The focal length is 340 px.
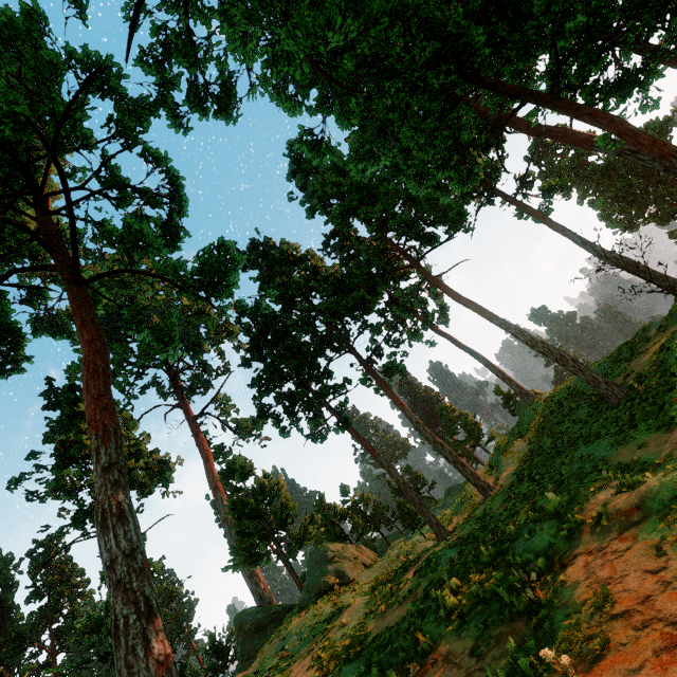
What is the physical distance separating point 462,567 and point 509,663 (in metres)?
5.41

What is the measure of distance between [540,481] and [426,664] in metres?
10.5

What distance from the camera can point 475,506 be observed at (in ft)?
75.0

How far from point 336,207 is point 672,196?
53.4 meters

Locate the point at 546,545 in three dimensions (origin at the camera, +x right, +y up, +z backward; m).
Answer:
(6.01, -5.98, -9.78)

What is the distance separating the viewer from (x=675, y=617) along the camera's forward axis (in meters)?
5.02

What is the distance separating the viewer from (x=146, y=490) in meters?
26.0

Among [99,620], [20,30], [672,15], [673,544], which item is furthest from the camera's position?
[99,620]

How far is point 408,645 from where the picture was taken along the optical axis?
32.2 feet

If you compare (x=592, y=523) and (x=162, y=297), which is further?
(x=162, y=297)

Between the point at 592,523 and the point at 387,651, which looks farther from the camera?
the point at 387,651

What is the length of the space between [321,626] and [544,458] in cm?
1497

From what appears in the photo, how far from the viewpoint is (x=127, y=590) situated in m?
5.61

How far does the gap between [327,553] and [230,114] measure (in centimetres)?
2741

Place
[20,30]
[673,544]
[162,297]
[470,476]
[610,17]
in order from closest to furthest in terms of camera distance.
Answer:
[673,544] < [20,30] < [610,17] < [470,476] < [162,297]

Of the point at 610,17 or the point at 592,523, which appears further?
the point at 610,17

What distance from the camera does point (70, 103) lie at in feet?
34.5

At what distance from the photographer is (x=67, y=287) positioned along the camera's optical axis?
385 inches

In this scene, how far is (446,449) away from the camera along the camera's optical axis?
23000 mm

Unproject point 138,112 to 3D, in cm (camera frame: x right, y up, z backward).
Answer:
(-647, 729, -1092)

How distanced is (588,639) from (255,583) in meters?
32.9

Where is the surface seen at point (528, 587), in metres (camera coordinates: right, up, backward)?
(4.77, -6.26, -8.51)

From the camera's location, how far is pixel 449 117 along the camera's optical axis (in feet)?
34.5
